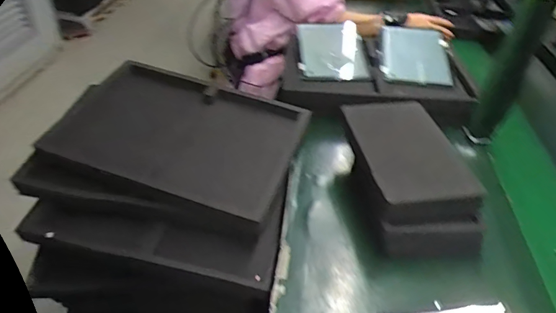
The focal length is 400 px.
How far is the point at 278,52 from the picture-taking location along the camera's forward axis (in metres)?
1.33

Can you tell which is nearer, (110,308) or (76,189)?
(76,189)

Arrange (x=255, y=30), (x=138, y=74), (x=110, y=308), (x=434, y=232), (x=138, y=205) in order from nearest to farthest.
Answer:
(x=434, y=232), (x=138, y=205), (x=110, y=308), (x=138, y=74), (x=255, y=30)

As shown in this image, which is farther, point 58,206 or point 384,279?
point 58,206

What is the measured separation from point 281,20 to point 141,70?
55.9cm

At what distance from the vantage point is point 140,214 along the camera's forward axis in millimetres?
693

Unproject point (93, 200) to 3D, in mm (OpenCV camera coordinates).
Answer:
(-324, 77, 700)

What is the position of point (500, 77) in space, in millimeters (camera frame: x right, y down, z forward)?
(405, -143, 726)

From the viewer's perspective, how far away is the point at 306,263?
1.999 ft

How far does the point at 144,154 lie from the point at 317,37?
2.277ft

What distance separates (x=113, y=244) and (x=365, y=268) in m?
0.41

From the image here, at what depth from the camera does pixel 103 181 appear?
2.278 ft

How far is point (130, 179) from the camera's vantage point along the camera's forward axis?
2.256 feet

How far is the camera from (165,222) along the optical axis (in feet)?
2.26

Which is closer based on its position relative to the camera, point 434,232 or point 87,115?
point 434,232

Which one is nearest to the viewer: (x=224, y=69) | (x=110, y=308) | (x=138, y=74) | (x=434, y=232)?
(x=434, y=232)

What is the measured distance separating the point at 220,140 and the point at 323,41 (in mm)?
639

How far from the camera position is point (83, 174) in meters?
0.70

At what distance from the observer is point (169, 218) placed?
686 mm

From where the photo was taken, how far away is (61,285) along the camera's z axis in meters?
0.72

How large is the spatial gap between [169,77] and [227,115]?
168 millimetres

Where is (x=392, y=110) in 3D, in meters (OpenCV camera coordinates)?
(0.203, -0.081, 0.706)

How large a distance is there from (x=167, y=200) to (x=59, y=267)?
0.25 metres
